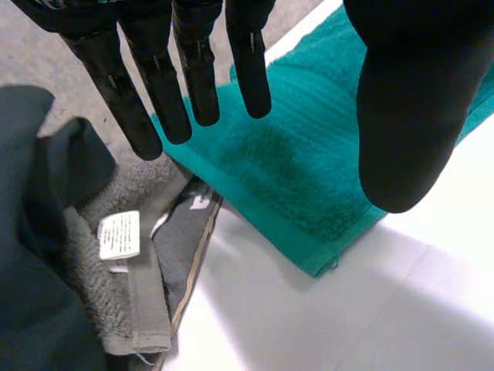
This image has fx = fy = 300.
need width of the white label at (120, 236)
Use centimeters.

Around 2.7cm.

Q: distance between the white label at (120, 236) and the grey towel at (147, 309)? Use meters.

Around 0.051m.

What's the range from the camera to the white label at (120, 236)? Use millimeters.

Around 193mm.

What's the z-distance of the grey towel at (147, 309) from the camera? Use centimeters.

Around 16.9cm.

